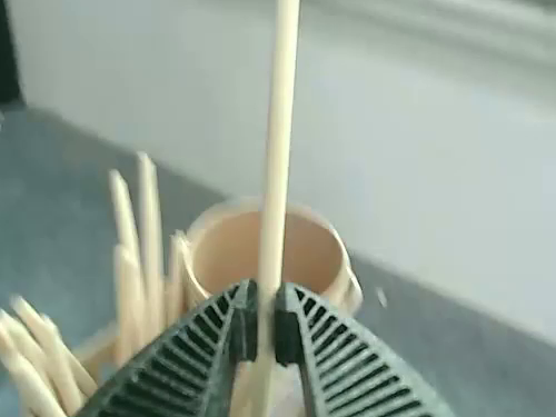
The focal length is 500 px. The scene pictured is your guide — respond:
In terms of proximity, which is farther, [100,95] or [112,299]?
[100,95]

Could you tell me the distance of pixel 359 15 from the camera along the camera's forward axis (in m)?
0.427

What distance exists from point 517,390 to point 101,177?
49.0cm

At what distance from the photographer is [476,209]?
457 mm

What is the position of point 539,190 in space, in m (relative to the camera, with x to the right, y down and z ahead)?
(0.226, -0.015, 0.422)

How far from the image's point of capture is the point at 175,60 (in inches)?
21.84

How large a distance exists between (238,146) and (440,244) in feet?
0.796

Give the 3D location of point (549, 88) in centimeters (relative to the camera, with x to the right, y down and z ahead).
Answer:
(21.5, -9.5, 38.4)

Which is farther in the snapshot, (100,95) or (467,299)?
(100,95)

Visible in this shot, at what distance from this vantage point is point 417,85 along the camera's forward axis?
1.428 ft

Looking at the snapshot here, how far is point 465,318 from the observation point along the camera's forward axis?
1.540ft

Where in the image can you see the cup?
(315, 255)

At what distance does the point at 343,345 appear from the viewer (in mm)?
101

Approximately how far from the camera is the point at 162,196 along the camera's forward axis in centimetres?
59.0

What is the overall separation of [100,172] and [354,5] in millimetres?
364

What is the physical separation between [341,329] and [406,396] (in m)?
0.023

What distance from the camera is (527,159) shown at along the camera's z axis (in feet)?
1.365
